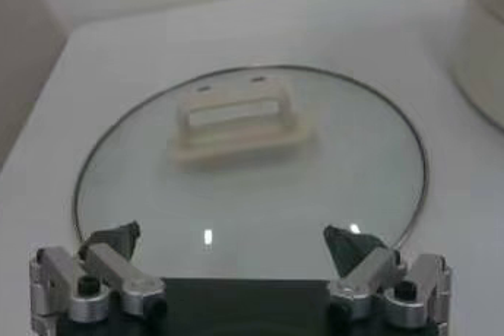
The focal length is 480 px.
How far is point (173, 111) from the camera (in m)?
0.468
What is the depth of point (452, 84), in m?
0.429
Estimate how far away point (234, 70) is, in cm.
51.0
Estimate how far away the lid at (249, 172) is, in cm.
39.0
